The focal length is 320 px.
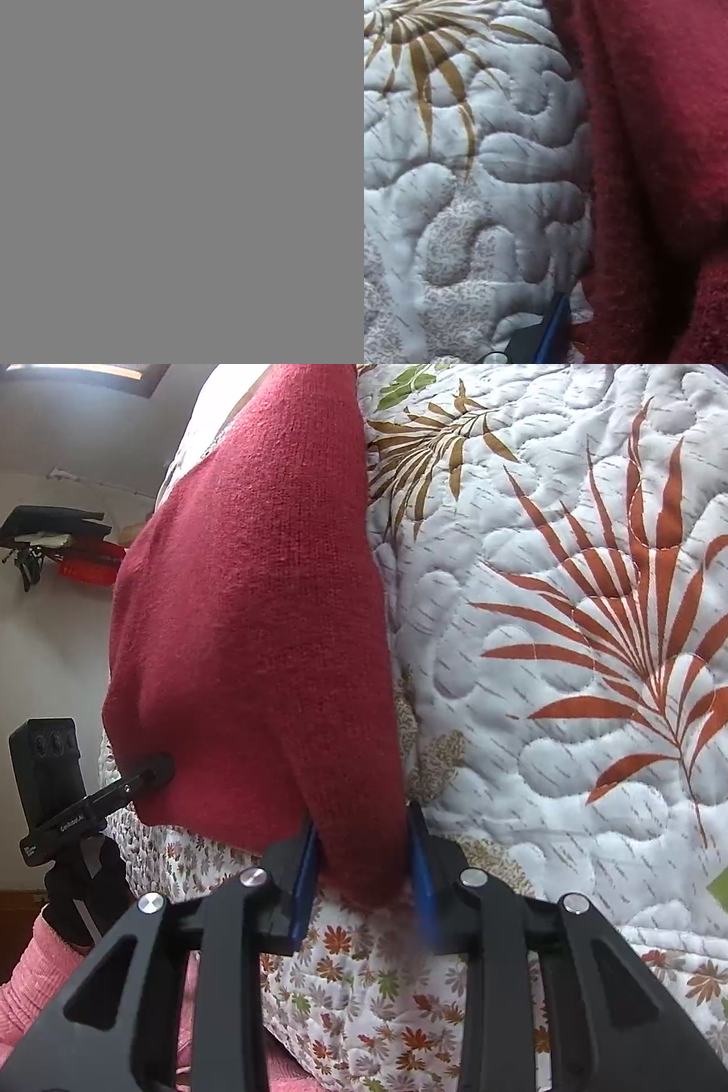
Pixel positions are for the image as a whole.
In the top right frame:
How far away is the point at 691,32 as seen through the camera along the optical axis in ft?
0.259

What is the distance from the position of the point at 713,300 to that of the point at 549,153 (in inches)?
3.21

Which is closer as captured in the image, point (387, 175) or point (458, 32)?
point (387, 175)

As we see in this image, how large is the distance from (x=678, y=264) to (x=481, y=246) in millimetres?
63

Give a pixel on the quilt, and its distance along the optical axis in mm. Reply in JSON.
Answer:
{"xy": [372, 153], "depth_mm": 102}

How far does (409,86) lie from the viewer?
0.114 meters

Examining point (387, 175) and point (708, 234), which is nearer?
point (708, 234)

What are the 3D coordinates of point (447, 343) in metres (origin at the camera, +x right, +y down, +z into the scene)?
(-0.034, 0.049, 0.090)

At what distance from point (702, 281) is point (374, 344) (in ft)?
0.327

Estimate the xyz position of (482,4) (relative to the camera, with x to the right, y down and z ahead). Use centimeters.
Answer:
(-3.5, -8.2, 13.4)

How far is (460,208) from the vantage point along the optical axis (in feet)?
0.350

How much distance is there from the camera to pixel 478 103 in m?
0.120

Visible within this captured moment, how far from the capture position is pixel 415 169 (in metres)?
0.106

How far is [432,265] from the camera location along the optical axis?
0.320ft

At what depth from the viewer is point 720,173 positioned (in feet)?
0.222

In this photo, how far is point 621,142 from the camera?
85 millimetres

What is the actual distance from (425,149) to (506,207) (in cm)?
3.6
